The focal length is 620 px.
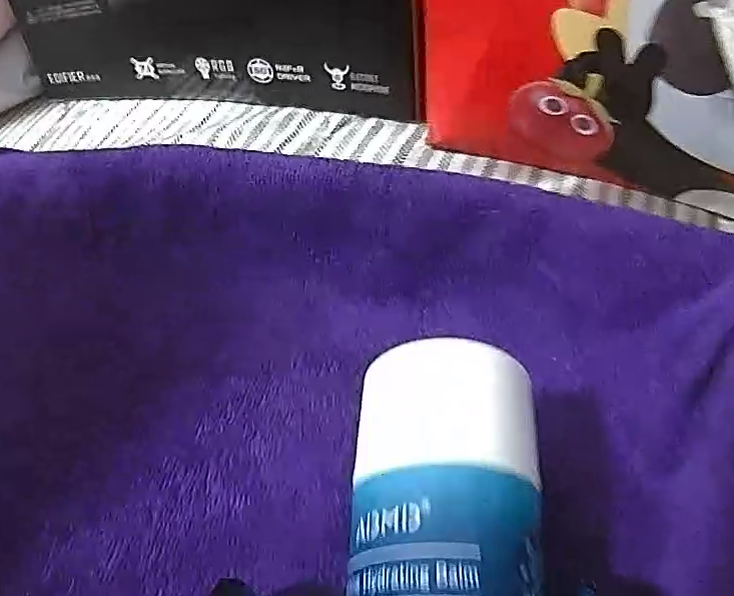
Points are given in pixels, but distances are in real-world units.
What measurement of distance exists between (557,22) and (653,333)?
0.092 meters

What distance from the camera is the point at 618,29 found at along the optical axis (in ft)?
0.488

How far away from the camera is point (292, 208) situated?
6.44 inches

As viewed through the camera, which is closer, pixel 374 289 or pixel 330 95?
pixel 374 289

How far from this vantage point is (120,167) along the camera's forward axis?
177mm

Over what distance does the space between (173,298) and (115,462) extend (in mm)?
53

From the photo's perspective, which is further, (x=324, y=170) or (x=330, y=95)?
(x=330, y=95)

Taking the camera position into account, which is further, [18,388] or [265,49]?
[265,49]

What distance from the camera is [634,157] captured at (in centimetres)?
17.7

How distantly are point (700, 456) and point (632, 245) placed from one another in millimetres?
50

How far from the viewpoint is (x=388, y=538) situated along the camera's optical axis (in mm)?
96

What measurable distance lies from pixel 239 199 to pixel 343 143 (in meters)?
0.074

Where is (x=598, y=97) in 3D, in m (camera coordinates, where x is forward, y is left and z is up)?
(0.168, -0.066, 0.062)

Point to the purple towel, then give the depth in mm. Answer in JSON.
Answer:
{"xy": [53, 434], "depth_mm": 154}

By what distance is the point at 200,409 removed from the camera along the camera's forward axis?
0.153 meters

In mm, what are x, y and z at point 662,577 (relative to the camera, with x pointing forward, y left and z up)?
(108, -62, -56)

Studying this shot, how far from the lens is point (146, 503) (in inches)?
5.42

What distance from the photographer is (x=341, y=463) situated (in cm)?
13.8
